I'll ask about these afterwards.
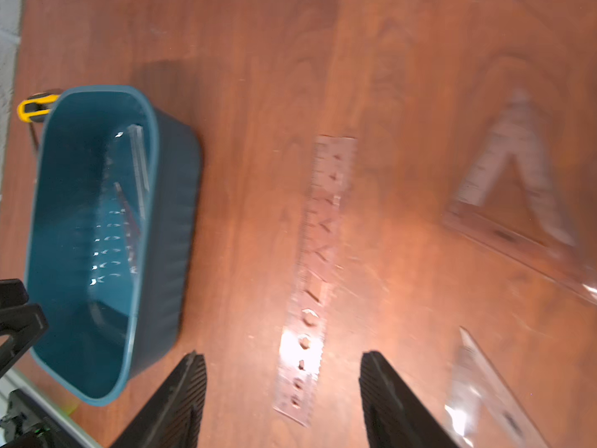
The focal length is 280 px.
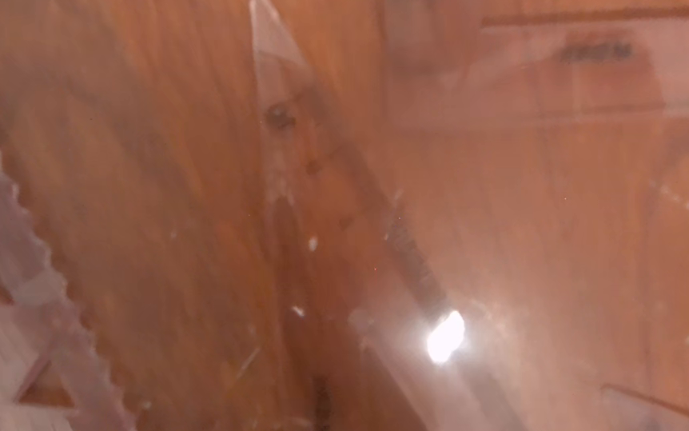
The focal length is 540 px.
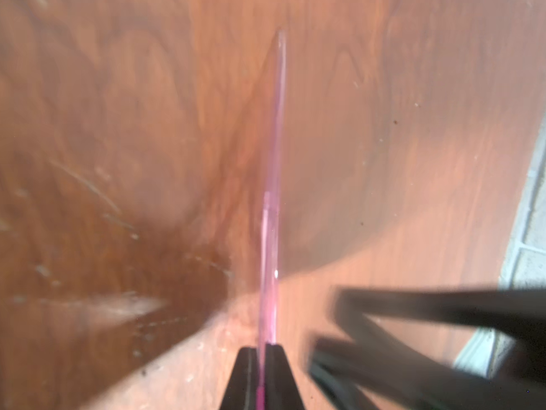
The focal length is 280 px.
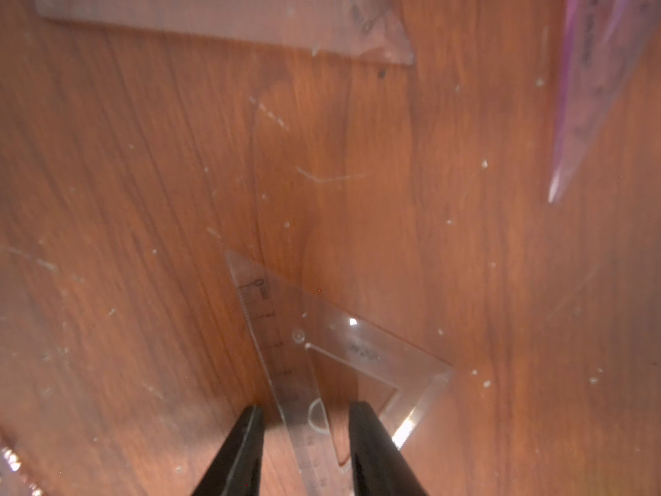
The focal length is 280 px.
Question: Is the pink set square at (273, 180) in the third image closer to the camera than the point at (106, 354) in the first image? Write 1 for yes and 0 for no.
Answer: 1

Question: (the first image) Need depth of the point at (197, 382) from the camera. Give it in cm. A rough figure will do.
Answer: ~9 cm

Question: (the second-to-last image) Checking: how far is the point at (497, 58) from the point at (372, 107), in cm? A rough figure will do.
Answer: ~18 cm

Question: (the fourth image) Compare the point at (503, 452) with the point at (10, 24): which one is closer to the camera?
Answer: the point at (10, 24)

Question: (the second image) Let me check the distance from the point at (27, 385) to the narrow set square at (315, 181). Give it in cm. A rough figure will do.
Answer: ~6 cm

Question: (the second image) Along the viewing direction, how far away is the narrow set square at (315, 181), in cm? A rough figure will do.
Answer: ~9 cm

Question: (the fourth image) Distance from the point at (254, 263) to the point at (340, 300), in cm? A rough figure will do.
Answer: ~3 cm

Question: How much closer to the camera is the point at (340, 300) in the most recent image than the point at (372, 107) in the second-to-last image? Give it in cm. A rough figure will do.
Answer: 5 cm

